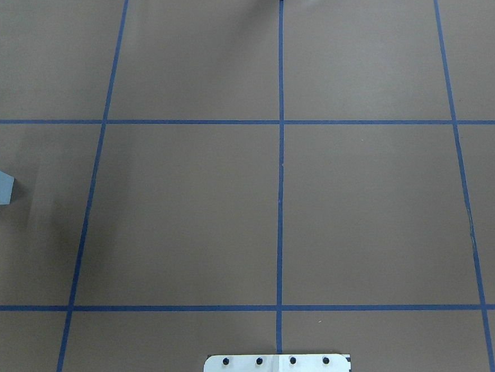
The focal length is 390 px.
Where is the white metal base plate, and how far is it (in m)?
(280, 363), 0.710 m
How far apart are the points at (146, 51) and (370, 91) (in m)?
0.559
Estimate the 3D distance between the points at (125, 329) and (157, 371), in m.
0.100
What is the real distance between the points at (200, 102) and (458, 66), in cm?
63.9
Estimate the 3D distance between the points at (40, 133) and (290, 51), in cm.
61.3
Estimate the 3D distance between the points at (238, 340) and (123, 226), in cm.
33.3
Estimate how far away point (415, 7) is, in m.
1.026
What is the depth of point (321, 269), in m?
0.789
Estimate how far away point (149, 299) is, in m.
0.763
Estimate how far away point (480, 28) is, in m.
0.997
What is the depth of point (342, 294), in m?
0.766
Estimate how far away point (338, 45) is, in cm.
97.9
